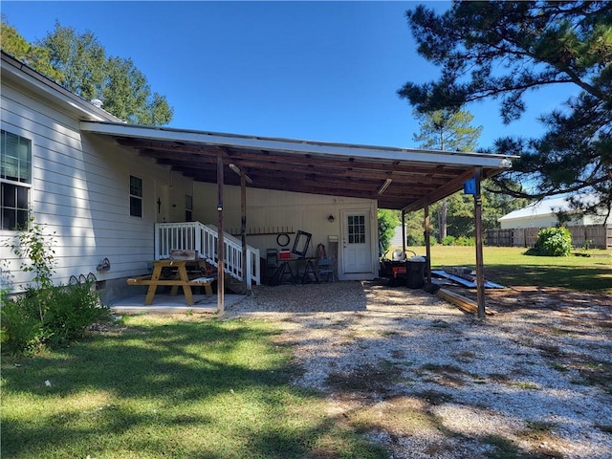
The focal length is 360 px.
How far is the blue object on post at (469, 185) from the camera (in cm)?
554.5
